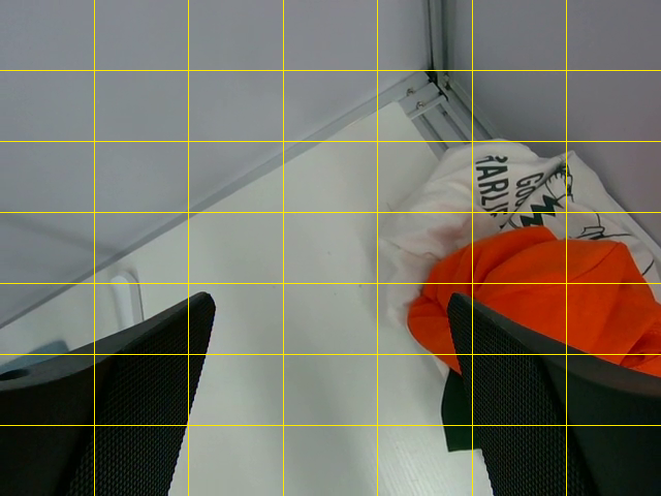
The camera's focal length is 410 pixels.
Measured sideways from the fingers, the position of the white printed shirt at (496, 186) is 0.168 m right.
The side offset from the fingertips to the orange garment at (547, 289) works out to 0.167 m right.
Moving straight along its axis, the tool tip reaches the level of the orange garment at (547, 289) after 0.092 m.
